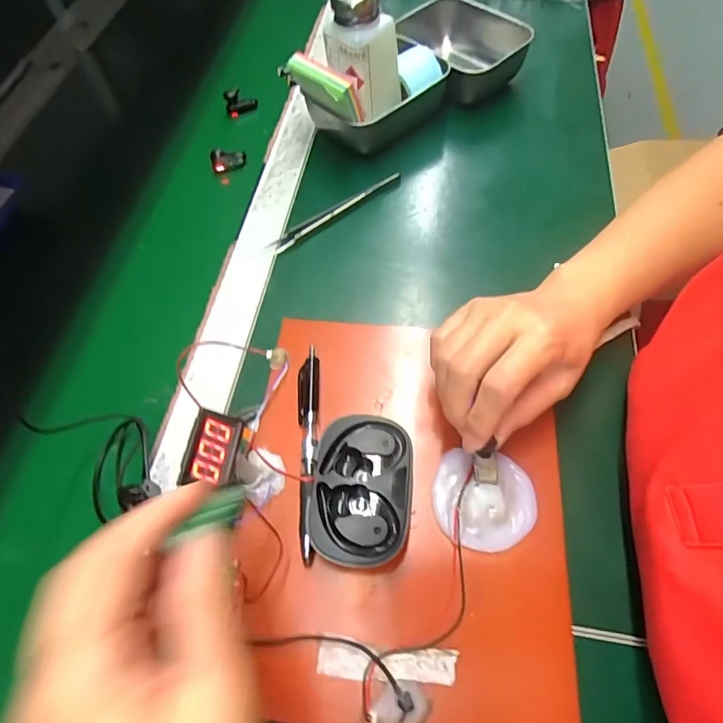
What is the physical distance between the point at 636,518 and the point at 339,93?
0.39 metres

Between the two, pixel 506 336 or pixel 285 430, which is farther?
pixel 285 430

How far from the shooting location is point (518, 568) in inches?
11.07

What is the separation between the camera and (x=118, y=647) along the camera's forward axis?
0.15 meters

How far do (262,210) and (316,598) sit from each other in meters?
0.34

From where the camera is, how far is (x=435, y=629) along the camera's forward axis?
0.27 metres

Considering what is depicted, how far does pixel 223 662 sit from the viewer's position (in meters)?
0.16

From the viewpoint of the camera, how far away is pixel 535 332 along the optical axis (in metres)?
0.26

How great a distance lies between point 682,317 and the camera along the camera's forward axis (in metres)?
0.28

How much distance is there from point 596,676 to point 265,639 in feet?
0.60

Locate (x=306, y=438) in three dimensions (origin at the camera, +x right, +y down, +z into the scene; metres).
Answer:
(-0.036, 0.051, 0.314)

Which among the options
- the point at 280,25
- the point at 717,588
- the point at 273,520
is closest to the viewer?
the point at 717,588

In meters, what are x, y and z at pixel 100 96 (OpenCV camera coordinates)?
(-0.662, -0.673, 1.205)

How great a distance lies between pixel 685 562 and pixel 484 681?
0.389 ft

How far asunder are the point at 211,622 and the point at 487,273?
0.34 m

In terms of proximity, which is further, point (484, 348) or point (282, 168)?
point (282, 168)

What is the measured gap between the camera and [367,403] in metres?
0.34

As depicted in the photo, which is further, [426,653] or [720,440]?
[426,653]

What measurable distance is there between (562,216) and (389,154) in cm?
18.7

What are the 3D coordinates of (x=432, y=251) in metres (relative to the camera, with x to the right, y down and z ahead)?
(0.062, -0.096, 0.417)

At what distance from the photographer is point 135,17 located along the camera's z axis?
1.29 meters

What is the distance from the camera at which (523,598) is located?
10.77 inches

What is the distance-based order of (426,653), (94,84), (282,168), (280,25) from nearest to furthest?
(426,653)
(282,168)
(280,25)
(94,84)
